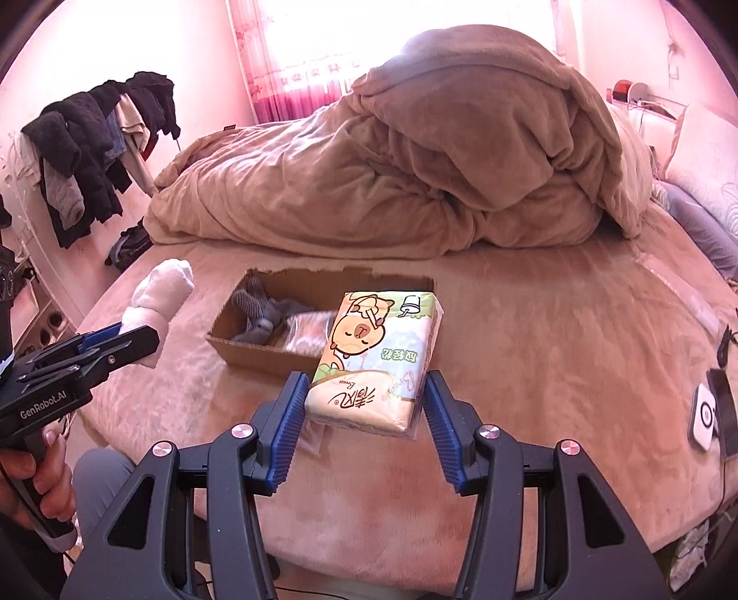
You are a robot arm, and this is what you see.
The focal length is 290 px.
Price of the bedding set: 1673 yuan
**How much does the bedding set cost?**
The bedding set costs 1673 yuan.

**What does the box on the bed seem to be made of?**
Brown cardboard

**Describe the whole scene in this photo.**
A bedroom is seen from behind a black and blue gripper that holds a packet with a cartoon animal on it. Beyond it is a bed with a brown cover, a box with a few items inside and a large heaped blanket. Dark clothes hang on the left wall, and bright light comes through a window with pink curtains at the back.

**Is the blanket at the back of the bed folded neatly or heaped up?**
It is heaped up in a big, loose pile.

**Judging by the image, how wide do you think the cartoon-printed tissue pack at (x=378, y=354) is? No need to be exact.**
around 43 millimeters

